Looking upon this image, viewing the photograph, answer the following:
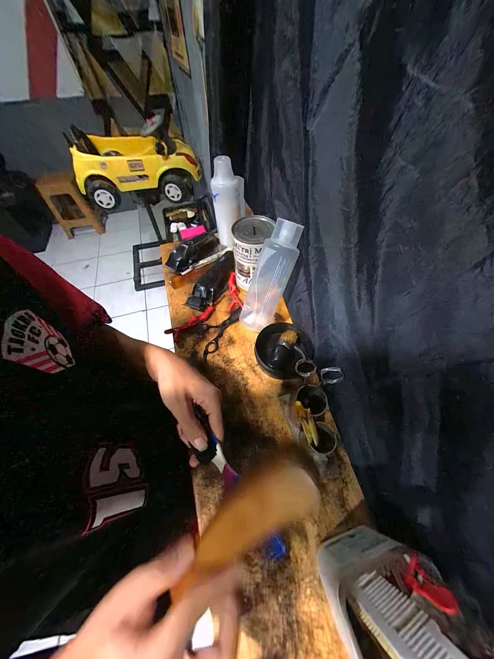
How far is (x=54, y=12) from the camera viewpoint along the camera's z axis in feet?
4.452

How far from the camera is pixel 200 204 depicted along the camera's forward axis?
4.041ft

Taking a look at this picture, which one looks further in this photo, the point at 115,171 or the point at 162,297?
the point at 162,297

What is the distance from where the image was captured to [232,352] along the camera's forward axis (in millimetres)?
406

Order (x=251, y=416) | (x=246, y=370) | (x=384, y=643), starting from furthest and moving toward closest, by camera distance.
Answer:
(x=246, y=370) > (x=251, y=416) > (x=384, y=643)

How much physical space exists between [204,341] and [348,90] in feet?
1.270

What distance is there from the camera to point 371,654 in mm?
178

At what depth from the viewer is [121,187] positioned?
1245mm

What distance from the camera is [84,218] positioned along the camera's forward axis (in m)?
2.014

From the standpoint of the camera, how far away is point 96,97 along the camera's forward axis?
1.698m

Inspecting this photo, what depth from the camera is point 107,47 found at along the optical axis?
1584 millimetres

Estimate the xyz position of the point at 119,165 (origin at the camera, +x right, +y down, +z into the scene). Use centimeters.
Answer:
(-70.9, -91.0, 115.3)

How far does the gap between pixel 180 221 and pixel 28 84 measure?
185.3 cm

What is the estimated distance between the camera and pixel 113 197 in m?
1.190

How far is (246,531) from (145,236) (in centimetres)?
249.5

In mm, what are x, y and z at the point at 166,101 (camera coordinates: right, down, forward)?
(-677, -1916, 1745)

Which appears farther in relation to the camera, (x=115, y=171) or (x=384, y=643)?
(x=115, y=171)

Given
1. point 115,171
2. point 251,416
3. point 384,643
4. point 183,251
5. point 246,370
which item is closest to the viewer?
point 384,643

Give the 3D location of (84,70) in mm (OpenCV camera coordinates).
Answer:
(-1229, -1957, 1570)

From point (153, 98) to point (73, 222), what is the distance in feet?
4.386

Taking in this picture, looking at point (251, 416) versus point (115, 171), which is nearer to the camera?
point (251, 416)

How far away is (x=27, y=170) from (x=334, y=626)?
2959 millimetres

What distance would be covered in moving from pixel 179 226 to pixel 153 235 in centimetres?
122.6
